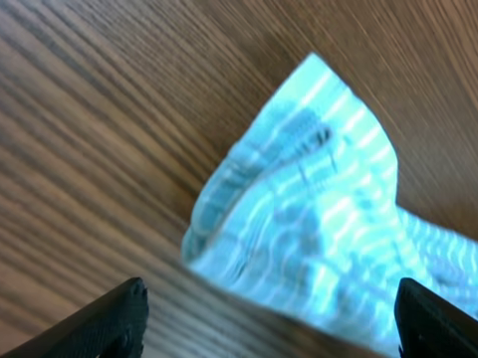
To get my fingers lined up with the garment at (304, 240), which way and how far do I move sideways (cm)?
right 1.4
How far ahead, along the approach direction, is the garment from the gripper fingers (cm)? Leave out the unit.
4.5
